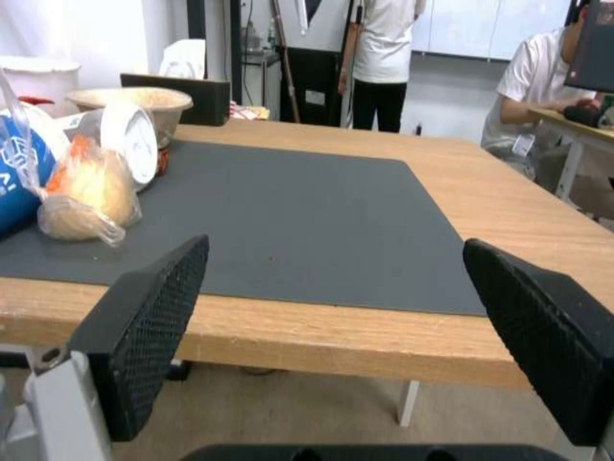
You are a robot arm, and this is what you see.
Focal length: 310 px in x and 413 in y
What depth does the camera see the mat near (288, 212) at? Give it in cm.

38.5 centimetres.

Who's farther from the camera here, pixel (478, 46) or pixel (247, 389)?

Pixel (478, 46).

In three-dimensional space, how far apart are the mat near (288, 212) and pixel (247, 389)? Give it in cm.

87.2 centimetres.

